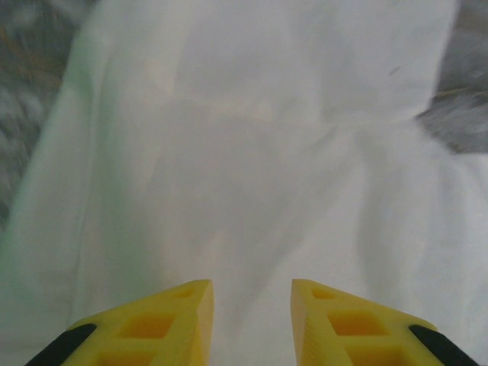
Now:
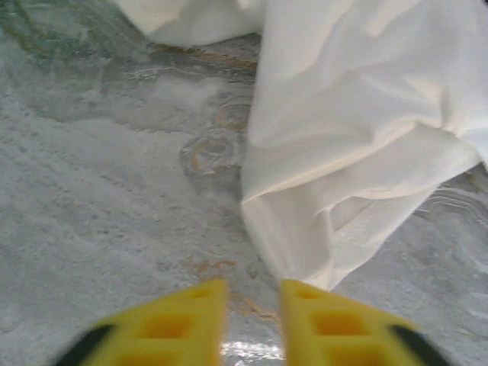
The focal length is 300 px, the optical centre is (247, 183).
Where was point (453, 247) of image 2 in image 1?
out of view
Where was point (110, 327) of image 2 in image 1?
on the gripper
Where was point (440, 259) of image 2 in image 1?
out of view
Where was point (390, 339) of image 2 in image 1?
on the gripper
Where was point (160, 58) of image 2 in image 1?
out of view
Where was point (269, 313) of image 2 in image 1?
out of view
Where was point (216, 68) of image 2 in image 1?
out of view
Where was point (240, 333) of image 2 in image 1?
out of view
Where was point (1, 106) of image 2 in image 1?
out of view
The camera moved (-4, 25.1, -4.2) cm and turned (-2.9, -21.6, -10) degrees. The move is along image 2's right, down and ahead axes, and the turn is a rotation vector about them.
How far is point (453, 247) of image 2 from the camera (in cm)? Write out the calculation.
Same point in image 1: out of view, so can't triangulate
Estimated depth ≈ 15.9 cm
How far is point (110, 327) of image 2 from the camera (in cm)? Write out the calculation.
Same point in image 1: it moves with the camera, so can't triangulate
Estimated depth ≈ 6.3 cm
